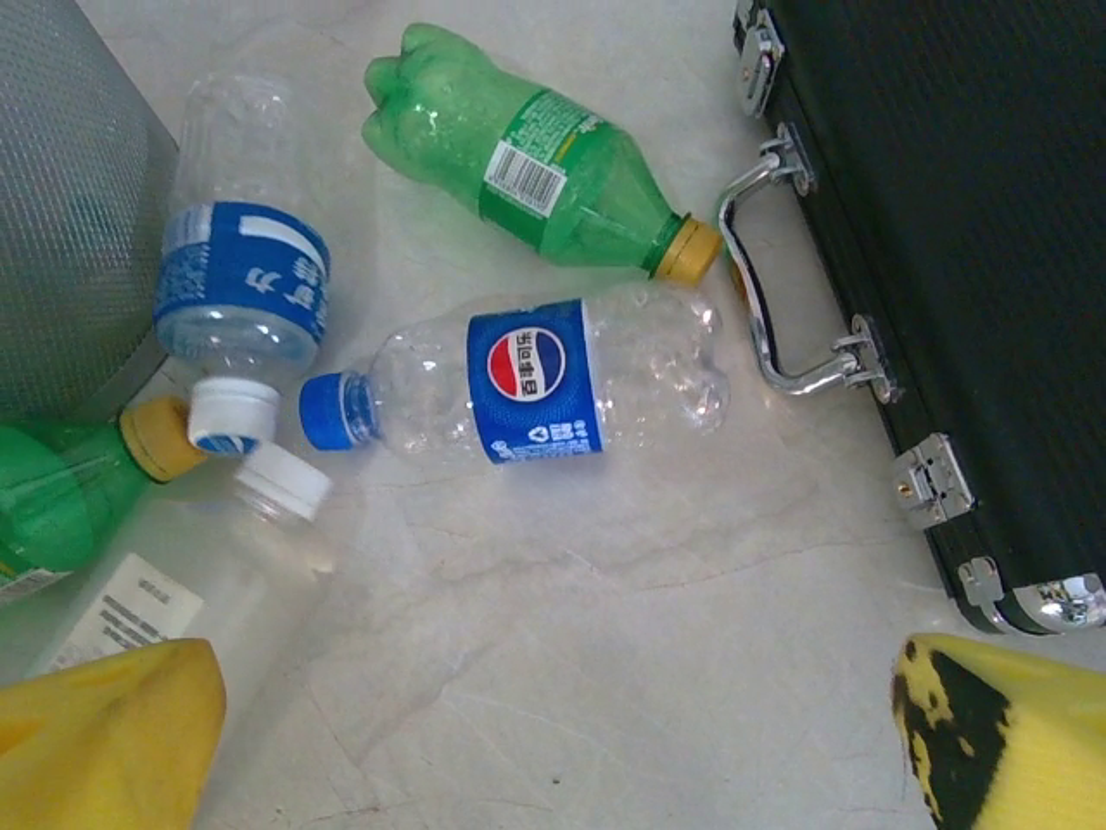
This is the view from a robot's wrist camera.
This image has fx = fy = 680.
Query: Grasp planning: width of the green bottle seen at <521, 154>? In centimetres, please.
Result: about 5.6 cm
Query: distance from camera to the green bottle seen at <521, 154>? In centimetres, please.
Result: about 26.3 cm
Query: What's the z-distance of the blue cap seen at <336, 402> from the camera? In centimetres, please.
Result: about 25.4 cm
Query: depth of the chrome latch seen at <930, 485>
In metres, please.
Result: about 0.228 m
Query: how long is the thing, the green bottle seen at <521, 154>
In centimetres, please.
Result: about 16.2 cm
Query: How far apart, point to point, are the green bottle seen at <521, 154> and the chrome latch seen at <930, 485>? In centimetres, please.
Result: about 19.1 cm
